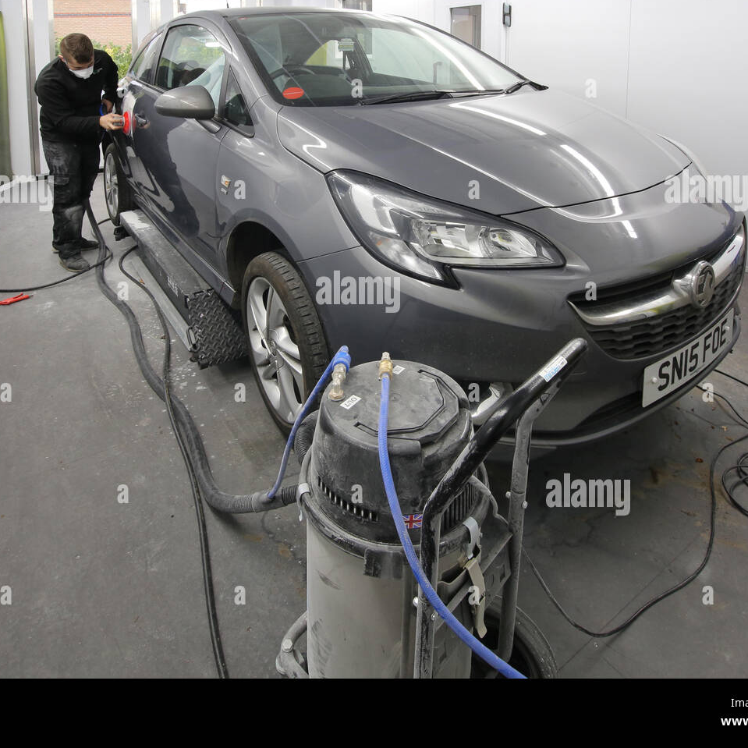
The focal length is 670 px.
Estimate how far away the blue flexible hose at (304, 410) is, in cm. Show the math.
Edges: (348, 350), (266, 494)
Actual size ≈ 32.6 cm
Size in pixels = √((348 − 266)² + (494 − 350)²) = 166 px
Distance from the camera = focal length × actual size / size in pixels = 670 × 32.6 / 166 = 131.6 cm
